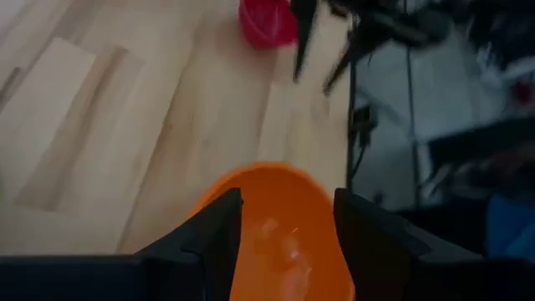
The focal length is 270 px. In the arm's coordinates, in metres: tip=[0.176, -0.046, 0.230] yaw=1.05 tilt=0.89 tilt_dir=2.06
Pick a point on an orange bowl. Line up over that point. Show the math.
Orange bowl: at (280, 226)
Spot straight below the gripper: (160, 235)
Offset right in the image ~ 0.151 m
Offset up in the image ~ 0.018 m
Image right, in the arm's axes = (cos(yaw), sin(yaw)) = (cos(1.05), sin(1.05)) = (0.498, 0.867)
Image up, in the arm's axes = (-sin(yaw), cos(yaw)) = (-0.867, 0.498)
Move = offset right * image right + offset up * image up = 0.151 * (0.498, 0.867) + 0.018 * (-0.867, 0.498) = (0.060, 0.140) m
Target = tip + move = (0.176, -0.046) + (0.060, 0.140) = (0.236, 0.094) m
Length of the move = sqrt(0.060**2 + 0.140**2) = 0.152 m
Lined up already (within 0.02 m)? 0.152 >= 0.02, so no
